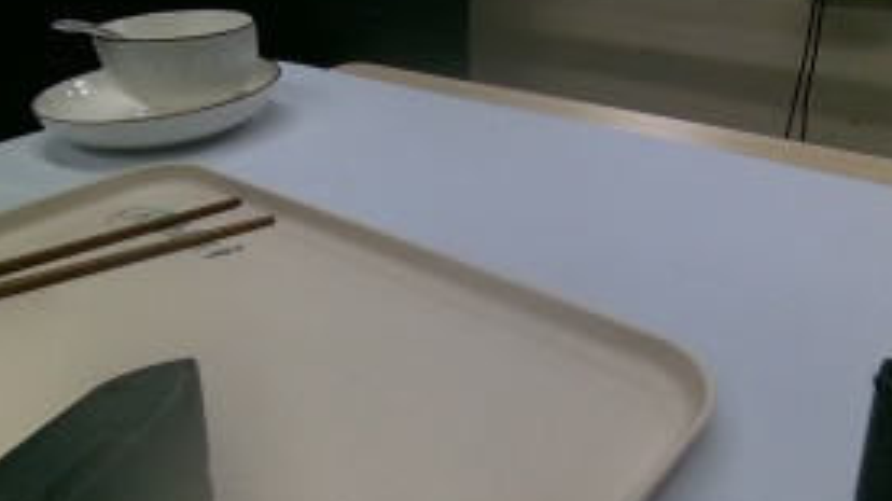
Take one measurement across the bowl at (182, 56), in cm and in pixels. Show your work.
Real span ~ 10.2 cm
Edges: (101, 59), (256, 59)
Span in the image = 256 - 101 = 155 px
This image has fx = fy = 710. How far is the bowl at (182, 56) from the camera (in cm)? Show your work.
Depth = focal length * real span / span in the image = 710 * 10.2 / 155 = 46.7 cm
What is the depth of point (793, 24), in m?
1.423
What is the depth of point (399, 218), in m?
0.380
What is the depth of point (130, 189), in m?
0.422
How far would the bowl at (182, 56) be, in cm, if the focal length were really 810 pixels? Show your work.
Depth = focal length * real span / span in the image = 810 * 10.2 / 155 = 53.3 cm
